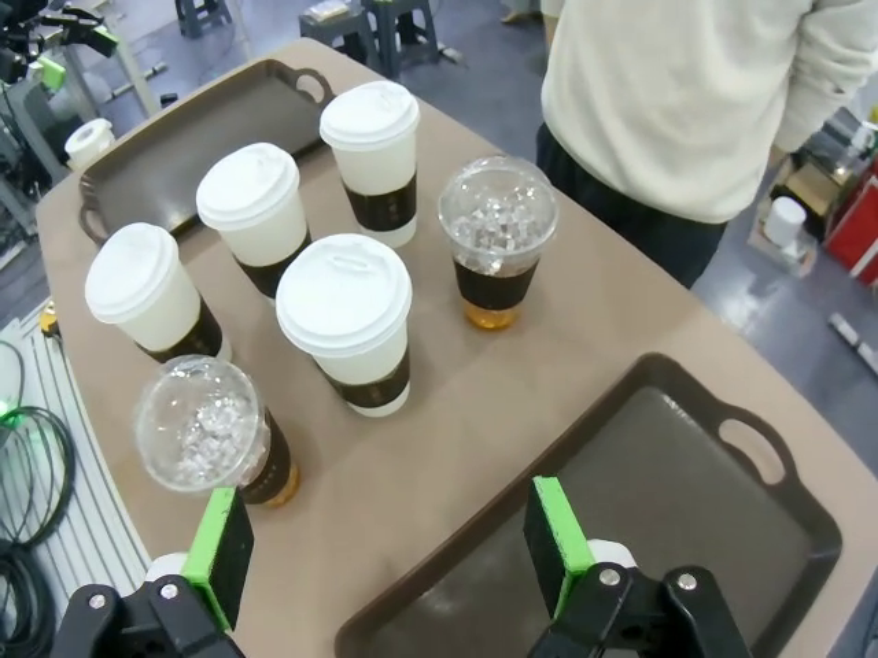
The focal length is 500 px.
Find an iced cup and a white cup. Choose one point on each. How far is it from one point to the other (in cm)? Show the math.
Iced cup: pixel (498, 206), depth ≈ 33.7 cm
White cup: pixel (346, 291), depth ≈ 30.8 cm
Gap across the image ≈ 11.8 cm
Depth gap = 33.7 − 30.8 = 2.9 cm
Straight-line distance = √(gap across the image² + depth gap²) = √(11.8² + 2.9²) = 12.2 cm
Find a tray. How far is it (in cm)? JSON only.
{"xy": [653, 483], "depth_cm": 39.7}
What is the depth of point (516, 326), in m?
0.48
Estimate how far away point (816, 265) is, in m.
1.58
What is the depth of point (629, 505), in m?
0.39
